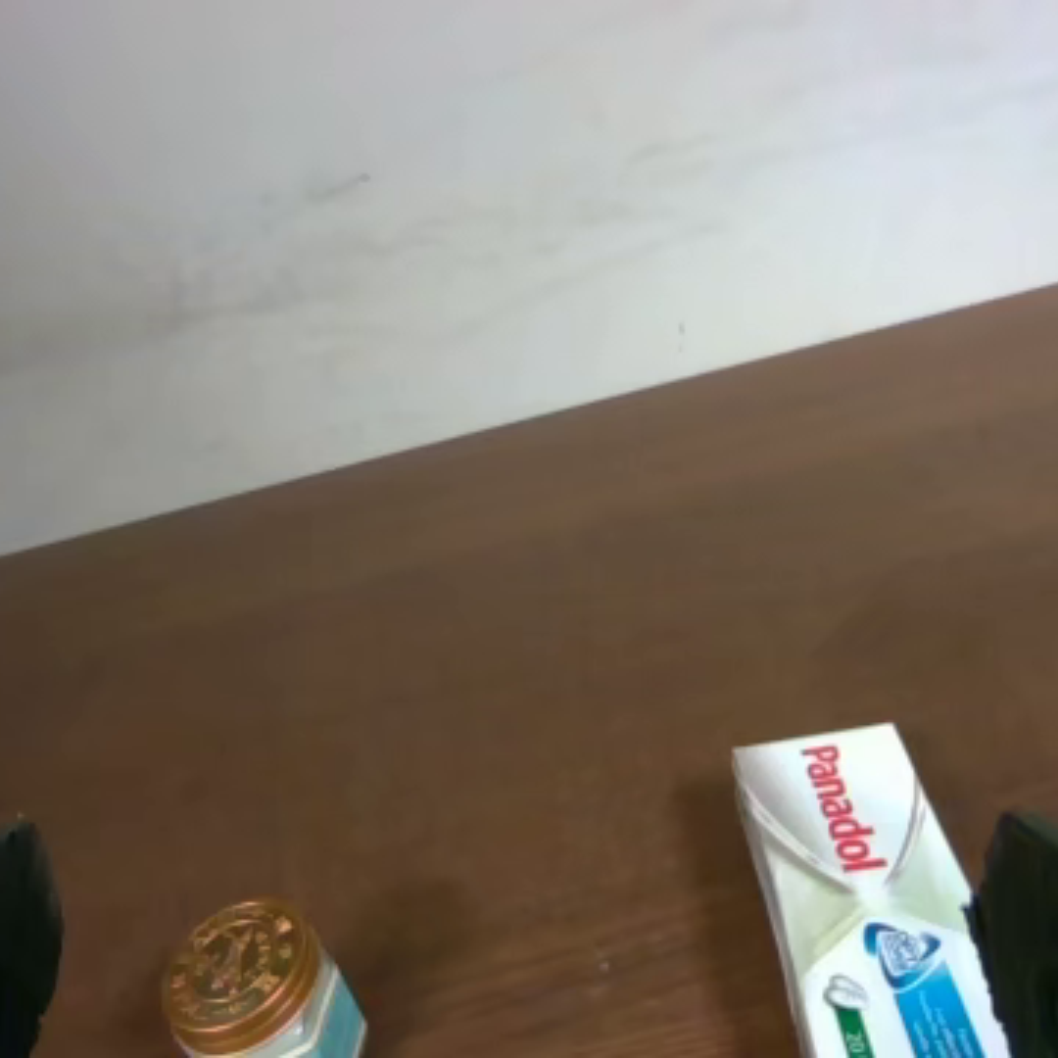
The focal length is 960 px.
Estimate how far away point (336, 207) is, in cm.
56.7
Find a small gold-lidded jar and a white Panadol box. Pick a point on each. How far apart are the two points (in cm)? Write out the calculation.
Small gold-lidded jar: pixel (257, 985), depth ≈ 23.4 cm
White Panadol box: pixel (871, 938), depth ≈ 23.3 cm
Offset across the image ≈ 15.2 cm
Depth offset = 23.4 - 23.3 = 0.1 cm
Total distance = √(offset across the image² + depth offset²) = √(15.2² + 0.1²) = 15.2 cm
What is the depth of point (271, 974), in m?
0.236
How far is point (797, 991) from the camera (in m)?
0.228
